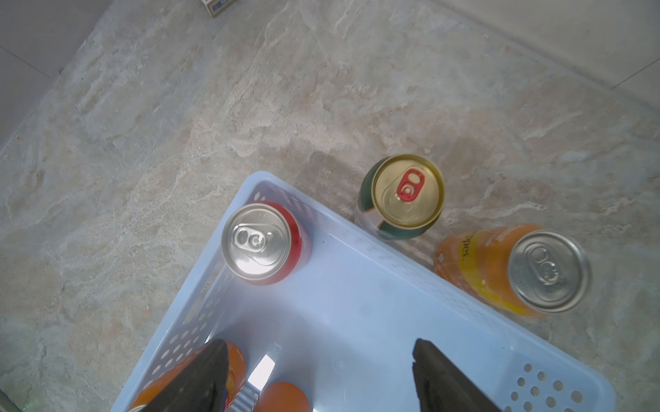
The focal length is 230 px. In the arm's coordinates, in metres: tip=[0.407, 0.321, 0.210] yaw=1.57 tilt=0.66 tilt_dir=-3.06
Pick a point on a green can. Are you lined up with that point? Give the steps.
Green can: pixel (397, 208)
Spot straight below the gripper: (331, 295)
Error right in the image ~ 0.053 m
Error up in the image ~ 0.072 m
Image right, in the arm's axes = (cos(yaw), sin(yaw)) = (cos(1.57), sin(1.57)) = (0.001, 1.000)
Image up, in the arm's axes = (-sin(yaw), cos(yaw)) = (-1.000, 0.001)
Move = error right * image right + error up * image up = 0.053 * (0.001, 1.000) + 0.072 * (-1.000, 0.001) = (-0.072, 0.053) m
Target = tip + move = (0.407, 0.321) + (-0.072, 0.053) = (0.335, 0.374) m
Distance to move = sqrt((-0.072)**2 + 0.053**2) = 0.089 m
Lined up (within 0.02 m)? 0.089 >= 0.02, so no
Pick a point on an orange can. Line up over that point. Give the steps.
Orange can: pixel (521, 266)
Spot straight below the gripper: (331, 295)
Error right in the image ~ 0.137 m
Error up in the image ~ 0.032 m
Image right, in the arm's axes = (cos(yaw), sin(yaw)) = (cos(1.57), sin(1.57)) = (0.001, 1.000)
Image up, in the arm's axes = (-sin(yaw), cos(yaw)) = (-1.000, 0.001)
Move = error right * image right + error up * image up = 0.137 * (0.001, 1.000) + 0.032 * (-1.000, 0.001) = (-0.032, 0.137) m
Target = tip + move = (0.407, 0.321) + (-0.032, 0.137) = (0.375, 0.458) m
Distance to move = sqrt((-0.032)**2 + 0.137**2) = 0.141 m
Already lined up (within 0.02 m)? 0.141 >= 0.02, so no
